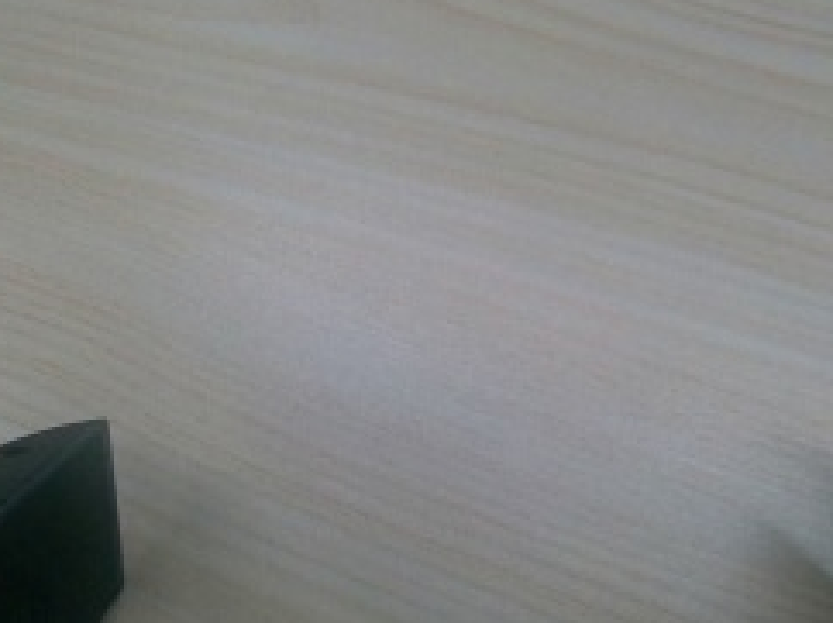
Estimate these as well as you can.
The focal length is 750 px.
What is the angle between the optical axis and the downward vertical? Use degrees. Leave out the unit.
32
